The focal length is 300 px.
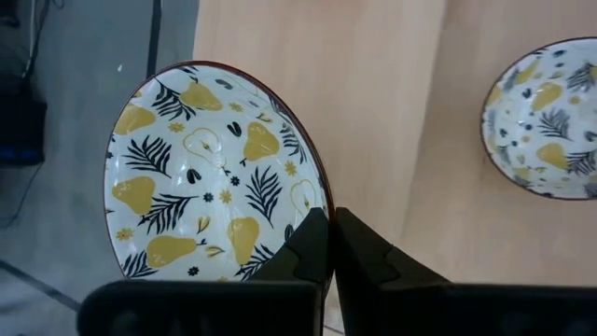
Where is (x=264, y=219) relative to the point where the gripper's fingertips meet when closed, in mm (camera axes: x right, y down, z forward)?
(-27, 3, 29)

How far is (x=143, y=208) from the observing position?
5.76 inches

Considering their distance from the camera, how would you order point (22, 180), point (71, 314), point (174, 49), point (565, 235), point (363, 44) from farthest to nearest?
point (22, 180) → point (71, 314) → point (174, 49) → point (565, 235) → point (363, 44)

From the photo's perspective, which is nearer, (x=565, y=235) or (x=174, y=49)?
(x=565, y=235)

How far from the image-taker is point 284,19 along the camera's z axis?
22.2 centimetres

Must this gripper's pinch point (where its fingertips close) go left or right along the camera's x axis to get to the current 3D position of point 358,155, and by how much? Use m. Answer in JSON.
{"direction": "right", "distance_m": 0.028}

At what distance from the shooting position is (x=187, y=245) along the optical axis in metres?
0.147

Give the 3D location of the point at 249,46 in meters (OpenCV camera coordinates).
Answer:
(-0.040, -0.096, 0.232)

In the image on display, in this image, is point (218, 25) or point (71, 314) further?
point (71, 314)

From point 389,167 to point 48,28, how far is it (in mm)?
2689

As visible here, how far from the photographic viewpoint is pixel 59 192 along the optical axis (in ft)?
6.406

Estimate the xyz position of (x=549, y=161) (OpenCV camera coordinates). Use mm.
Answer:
(219, -9, 263)

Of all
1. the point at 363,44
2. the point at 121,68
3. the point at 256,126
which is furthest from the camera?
the point at 121,68

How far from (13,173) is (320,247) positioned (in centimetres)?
300.5

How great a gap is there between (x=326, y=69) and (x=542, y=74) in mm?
192

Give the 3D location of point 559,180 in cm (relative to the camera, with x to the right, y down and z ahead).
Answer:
(21.4, 0.8, 24.8)

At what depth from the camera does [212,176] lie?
14.8 centimetres

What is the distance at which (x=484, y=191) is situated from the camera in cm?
29.7

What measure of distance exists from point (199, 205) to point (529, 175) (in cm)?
26.6

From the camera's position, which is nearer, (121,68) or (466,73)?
(466,73)

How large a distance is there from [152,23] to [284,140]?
1.830 m

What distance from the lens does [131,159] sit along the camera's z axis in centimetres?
14.3

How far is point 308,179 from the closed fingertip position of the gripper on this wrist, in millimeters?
20

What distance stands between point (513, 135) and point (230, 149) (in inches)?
10.44

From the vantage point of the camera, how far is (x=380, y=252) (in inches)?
2.76

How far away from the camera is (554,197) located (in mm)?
228

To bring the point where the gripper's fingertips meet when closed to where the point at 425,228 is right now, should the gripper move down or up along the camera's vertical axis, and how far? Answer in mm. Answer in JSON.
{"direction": "down", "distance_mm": 42}
